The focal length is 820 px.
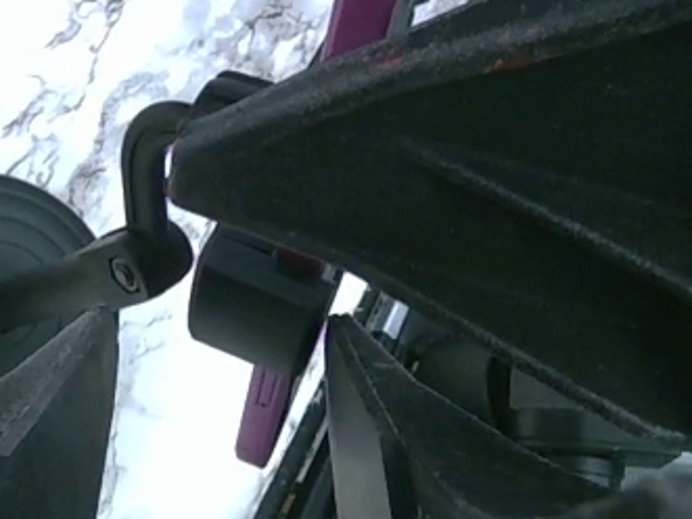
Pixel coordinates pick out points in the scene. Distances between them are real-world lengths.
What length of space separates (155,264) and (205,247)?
0.225 ft

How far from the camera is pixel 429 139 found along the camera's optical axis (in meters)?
0.10

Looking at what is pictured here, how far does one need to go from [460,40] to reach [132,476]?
30.1 cm

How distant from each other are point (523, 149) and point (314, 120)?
0.084 feet

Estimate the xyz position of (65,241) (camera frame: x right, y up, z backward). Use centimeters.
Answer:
(-11.7, 0.7, -33.2)

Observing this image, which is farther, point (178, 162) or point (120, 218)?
point (120, 218)

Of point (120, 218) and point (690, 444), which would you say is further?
point (120, 218)

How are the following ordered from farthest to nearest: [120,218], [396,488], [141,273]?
[120,218]
[141,273]
[396,488]

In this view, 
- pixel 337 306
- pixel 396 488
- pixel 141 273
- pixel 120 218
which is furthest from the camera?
pixel 337 306

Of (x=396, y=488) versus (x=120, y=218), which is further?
(x=120, y=218)

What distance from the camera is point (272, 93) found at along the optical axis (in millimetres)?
108

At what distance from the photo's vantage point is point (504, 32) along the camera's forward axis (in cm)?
8.7

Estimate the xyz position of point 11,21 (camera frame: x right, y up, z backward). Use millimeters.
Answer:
(-146, 104, -340)

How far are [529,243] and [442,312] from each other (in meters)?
0.02

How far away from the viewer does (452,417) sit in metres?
0.10

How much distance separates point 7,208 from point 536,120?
0.27 meters

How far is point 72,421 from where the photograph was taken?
104 mm

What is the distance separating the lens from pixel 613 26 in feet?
0.26

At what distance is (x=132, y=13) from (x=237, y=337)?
11.18 inches

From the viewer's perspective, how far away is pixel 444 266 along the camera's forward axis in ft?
0.38

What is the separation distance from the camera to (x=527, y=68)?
0.09 meters

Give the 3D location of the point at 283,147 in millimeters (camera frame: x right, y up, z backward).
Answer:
(-8, 15, -108)

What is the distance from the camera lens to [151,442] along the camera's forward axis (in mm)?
356
